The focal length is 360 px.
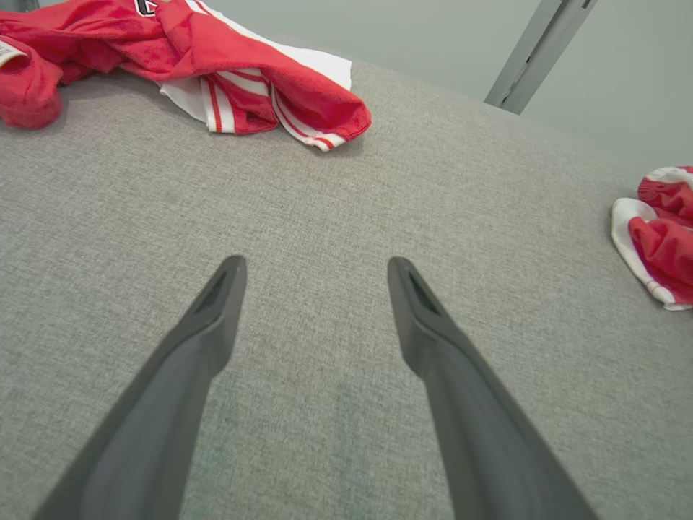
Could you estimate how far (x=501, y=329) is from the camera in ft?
0.617

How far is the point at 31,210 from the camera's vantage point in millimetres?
151

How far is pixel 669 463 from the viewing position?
0.173 m

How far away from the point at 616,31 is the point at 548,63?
0.331ft

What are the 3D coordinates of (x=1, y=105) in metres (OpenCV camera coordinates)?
(-0.184, -0.083, 0.160)

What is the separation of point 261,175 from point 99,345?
12.3cm

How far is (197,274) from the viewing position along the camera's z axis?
0.516ft

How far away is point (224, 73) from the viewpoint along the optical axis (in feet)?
0.705

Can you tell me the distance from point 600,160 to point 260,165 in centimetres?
34.9

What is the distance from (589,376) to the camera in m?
0.187

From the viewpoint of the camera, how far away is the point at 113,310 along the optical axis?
138mm

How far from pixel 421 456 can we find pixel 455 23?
2.257 ft

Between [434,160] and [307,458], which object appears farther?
[434,160]

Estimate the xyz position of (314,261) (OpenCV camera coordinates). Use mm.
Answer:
(-16, 1, 180)

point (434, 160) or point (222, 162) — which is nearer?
point (222, 162)

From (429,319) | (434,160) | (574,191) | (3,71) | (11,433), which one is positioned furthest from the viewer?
(574,191)

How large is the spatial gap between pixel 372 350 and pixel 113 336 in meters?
0.110

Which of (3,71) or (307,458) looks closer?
(307,458)

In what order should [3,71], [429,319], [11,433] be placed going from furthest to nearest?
1. [3,71]
2. [11,433]
3. [429,319]

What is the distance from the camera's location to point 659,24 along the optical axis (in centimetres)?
57.1

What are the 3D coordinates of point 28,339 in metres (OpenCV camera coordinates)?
(-0.124, 0.031, 0.123)

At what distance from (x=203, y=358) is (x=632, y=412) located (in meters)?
0.207

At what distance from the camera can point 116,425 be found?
0.182 feet
